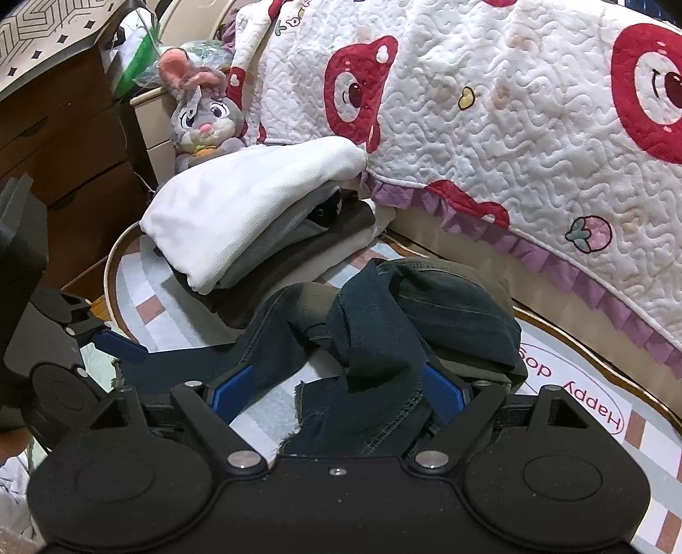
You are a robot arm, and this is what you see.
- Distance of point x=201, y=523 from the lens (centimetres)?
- About 3.8 centimetres from the camera.
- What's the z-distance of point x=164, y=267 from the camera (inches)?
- Depth: 25.2 inches.
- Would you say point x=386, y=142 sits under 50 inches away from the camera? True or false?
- true
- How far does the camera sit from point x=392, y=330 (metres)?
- 0.285 metres or so.
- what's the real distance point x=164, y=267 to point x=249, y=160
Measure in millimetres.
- It comes to 329 millimetres.
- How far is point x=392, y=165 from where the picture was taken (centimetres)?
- Depth: 56.8 centimetres.
